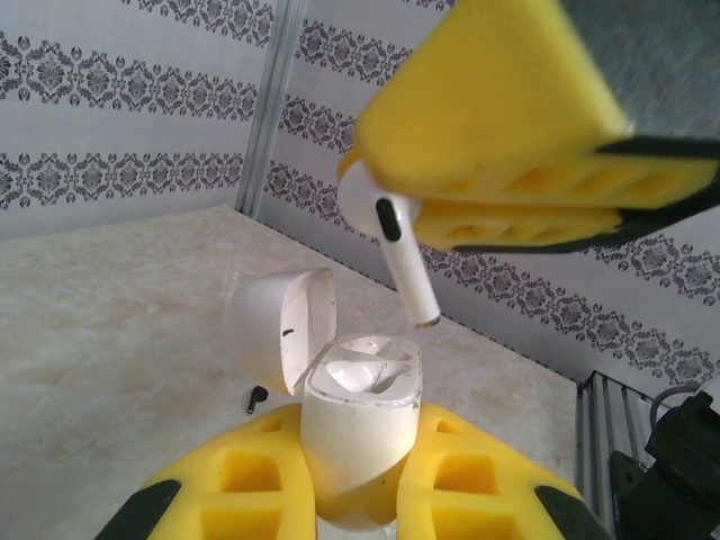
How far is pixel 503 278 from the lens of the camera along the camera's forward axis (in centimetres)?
75.4

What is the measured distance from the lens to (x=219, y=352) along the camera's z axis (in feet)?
1.579

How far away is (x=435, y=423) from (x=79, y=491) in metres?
0.327

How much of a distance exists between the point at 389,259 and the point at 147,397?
0.386 m

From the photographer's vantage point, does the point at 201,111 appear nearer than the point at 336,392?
No

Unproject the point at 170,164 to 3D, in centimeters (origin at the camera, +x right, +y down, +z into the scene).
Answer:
(-30.7, -18.4, 74.4)

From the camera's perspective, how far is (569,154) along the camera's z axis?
6.6 centimetres

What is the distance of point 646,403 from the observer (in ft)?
2.218

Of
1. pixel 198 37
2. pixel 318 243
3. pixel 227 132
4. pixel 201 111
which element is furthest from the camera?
pixel 318 243

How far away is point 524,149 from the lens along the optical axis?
0.066m

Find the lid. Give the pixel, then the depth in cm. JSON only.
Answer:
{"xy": [282, 326], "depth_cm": 7.5}

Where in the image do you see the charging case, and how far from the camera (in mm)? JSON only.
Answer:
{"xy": [360, 422], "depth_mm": 68}

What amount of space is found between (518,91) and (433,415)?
58 millimetres

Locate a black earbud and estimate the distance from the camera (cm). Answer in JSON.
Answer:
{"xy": [257, 396], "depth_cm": 42.8}

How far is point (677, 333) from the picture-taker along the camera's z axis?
2.148ft

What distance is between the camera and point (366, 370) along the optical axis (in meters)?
0.081

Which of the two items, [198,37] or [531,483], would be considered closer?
[531,483]

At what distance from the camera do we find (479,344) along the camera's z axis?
0.686 meters

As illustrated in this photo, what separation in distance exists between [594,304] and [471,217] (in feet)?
2.328

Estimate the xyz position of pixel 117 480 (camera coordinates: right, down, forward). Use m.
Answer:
(-0.170, 0.150, 0.318)
